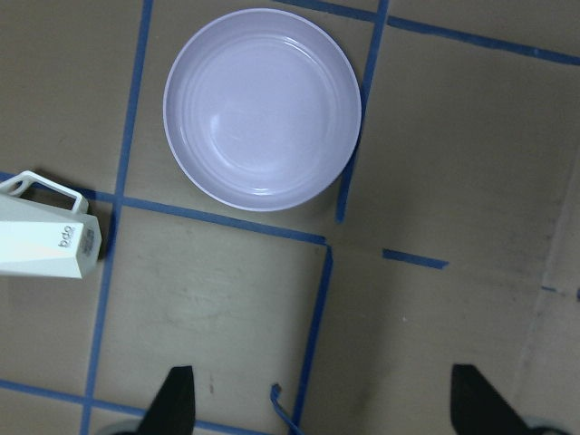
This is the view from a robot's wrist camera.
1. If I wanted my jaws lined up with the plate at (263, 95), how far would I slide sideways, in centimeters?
4.3cm left, roughly.
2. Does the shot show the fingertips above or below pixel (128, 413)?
In the shot, the fingertips are above pixel (128, 413).
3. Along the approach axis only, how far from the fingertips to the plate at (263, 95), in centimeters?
About 29.8cm, forward only.
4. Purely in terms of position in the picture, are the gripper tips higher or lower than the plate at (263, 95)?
The gripper tips are lower in the picture.
